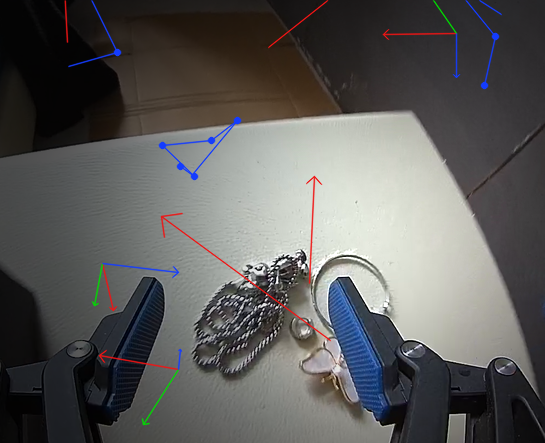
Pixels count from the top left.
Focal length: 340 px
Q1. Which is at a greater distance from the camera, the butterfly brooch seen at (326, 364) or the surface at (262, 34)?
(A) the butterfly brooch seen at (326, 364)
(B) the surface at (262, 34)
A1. B

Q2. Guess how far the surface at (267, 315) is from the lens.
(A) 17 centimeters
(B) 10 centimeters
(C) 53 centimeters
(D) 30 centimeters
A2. A

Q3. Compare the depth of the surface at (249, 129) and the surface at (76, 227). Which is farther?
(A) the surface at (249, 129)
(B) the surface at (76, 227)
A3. A

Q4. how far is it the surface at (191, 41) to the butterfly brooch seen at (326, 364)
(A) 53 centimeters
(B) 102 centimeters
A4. B

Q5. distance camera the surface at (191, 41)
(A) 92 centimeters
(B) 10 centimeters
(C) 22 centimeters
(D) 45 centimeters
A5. A

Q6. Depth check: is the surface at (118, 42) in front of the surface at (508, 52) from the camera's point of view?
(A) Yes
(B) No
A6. B

